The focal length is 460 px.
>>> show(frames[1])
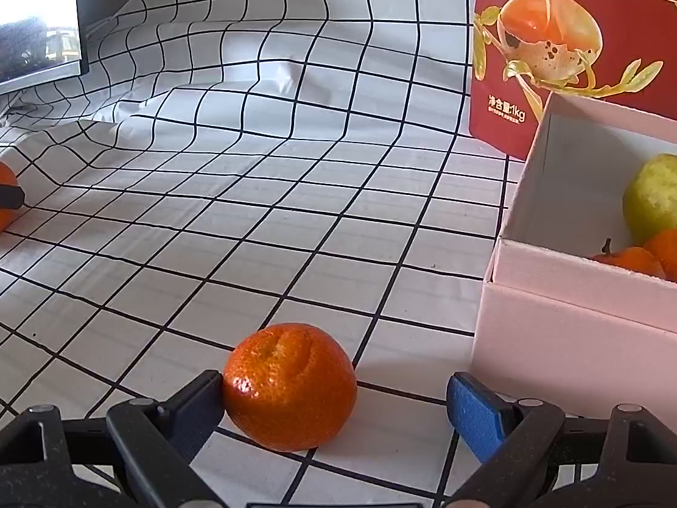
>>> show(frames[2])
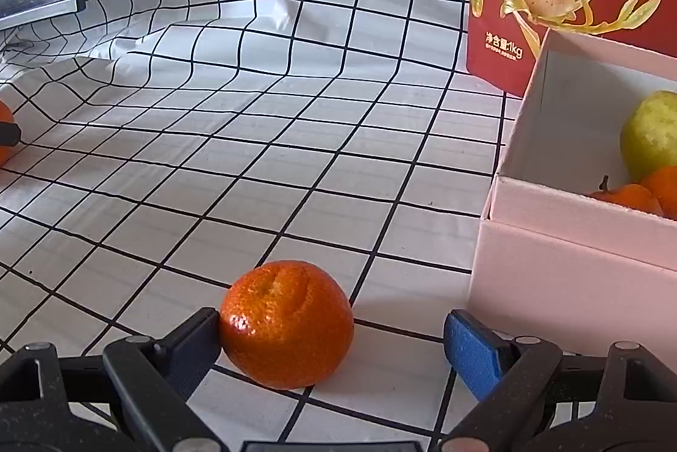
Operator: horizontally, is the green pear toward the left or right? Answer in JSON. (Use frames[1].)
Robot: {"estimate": "right"}
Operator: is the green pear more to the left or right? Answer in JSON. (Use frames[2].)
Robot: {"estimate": "right"}
